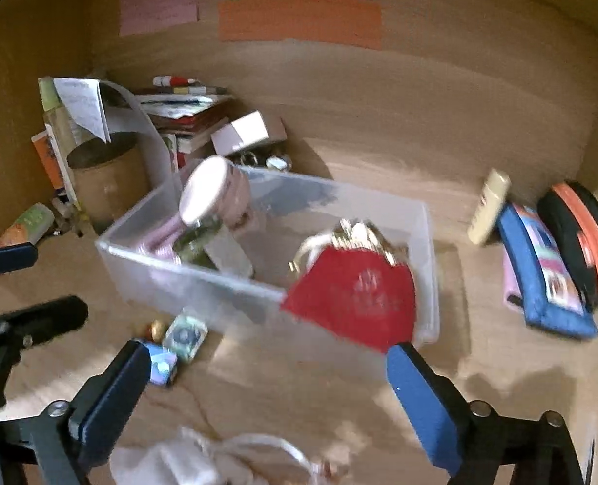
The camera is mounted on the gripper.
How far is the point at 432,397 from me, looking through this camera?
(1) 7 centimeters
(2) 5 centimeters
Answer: 1
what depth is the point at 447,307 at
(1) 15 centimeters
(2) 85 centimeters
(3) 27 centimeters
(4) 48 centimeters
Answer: 3
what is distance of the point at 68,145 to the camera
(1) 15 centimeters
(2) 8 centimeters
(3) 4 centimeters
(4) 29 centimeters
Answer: 4
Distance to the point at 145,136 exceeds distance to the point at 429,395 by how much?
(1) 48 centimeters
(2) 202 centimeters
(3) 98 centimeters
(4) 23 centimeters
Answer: 4
